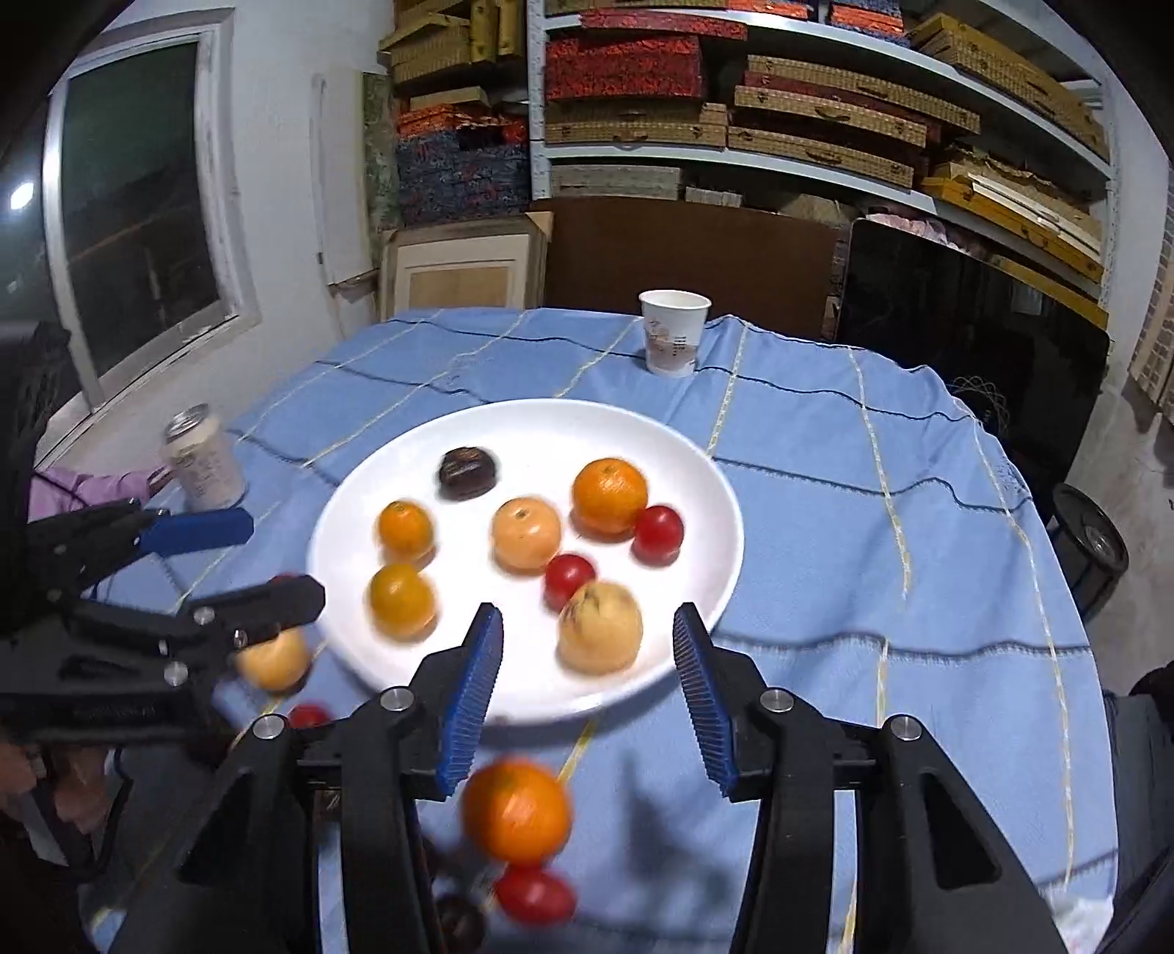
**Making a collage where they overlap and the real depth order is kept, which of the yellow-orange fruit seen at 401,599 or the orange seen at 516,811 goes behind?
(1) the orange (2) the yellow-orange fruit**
2

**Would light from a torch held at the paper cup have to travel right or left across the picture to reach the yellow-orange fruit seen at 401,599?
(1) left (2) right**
1

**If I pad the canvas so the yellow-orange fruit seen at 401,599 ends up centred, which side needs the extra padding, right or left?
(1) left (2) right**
1

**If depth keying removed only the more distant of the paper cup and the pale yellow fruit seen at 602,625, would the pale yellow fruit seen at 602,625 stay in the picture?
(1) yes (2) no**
1

